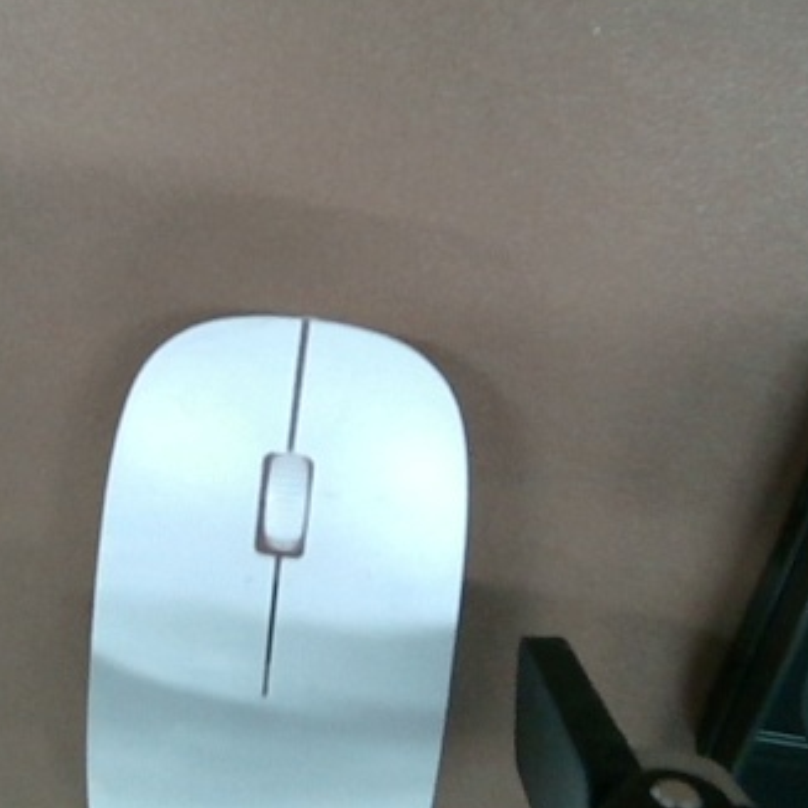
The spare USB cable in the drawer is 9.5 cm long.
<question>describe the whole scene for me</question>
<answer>A white or silver computer mouse with a scroll wheel lies on a plain brown surface, cut off by the bottom of the frame. A black gripper part pokes in at the bottom right, and another dark object is partly visible along the right edge. The rest of the surface is empty apart from soft shadows.</answer>
<question>What lateral offset separates the mouse seen at (280, 623) from the gripper's fingertips (mm)? Roughly is fine. Return JSON. Count left as positive.</question>
<answer>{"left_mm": -8}</answer>
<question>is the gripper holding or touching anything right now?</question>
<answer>Nothing that can be seen</answer>
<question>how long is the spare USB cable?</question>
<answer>9.5 cm</answer>
<question>Tell me whether the mouse seen at (280, 623) is above or below the gripper axis in the wrist view, and how far. Report lengths in mm. Roughly is fine. Return JSON. Positive means up.</question>
<answer>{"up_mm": 21}</answer>
<question>Report the depth value at the mouse seen at (280, 623). Report lengths in mm. Roughly is fine. Return JSON.</question>
<answer>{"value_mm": 142}</answer>
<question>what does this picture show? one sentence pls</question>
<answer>A close view from above of a pale computer mouse on a brown surface, with dark objects at the lower right.</answer>
